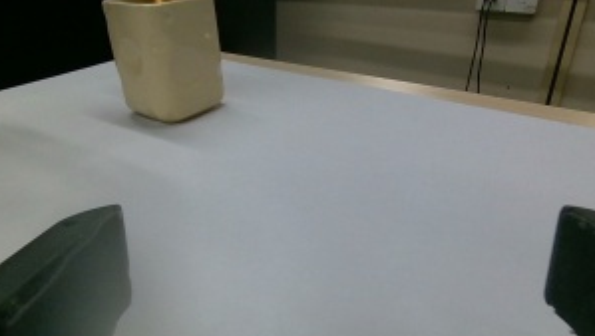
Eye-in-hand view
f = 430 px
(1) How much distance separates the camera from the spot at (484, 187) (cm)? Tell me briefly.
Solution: Depth: 29.3 cm.
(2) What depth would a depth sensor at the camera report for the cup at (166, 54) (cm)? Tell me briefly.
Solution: The cup at (166, 54) sits about 38.3 cm away.
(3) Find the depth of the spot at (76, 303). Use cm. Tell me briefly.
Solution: That's 7.0 cm.
